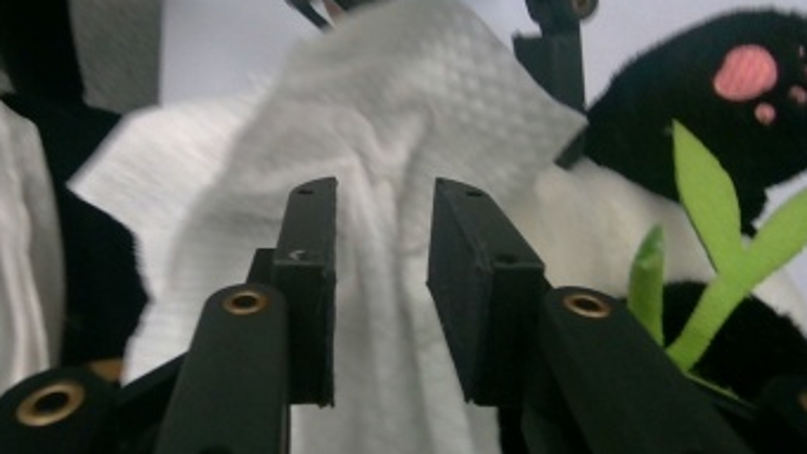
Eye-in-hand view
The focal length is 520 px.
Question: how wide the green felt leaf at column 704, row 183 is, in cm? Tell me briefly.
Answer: Edge to edge, the green felt leaf at column 704, row 183 spans 1.2cm.

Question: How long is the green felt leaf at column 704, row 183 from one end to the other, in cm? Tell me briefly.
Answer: End to end, the green felt leaf at column 704, row 183 spans about 3.4cm.

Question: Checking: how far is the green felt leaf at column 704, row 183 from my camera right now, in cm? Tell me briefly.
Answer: The green felt leaf at column 704, row 183 lies at roughly 11.0cm from the camera.

